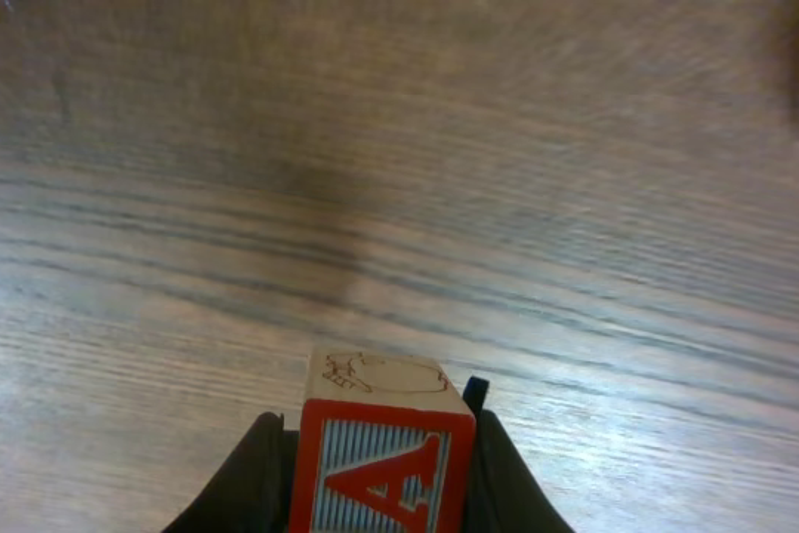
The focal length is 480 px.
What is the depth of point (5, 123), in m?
0.120
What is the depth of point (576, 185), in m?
0.125
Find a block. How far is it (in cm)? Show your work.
Pixel: (388, 419)
Opposite edges: (301, 439), (469, 456)
Span in the image = sqrt((469 - 301)^2 + (456 - 439)^2) = 169 px
True span ≈ 2.7 cm
Depth = focal length * true span / span in the image = 480 * 2.7 / 169 = 7.7 cm
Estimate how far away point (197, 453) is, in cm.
15.4
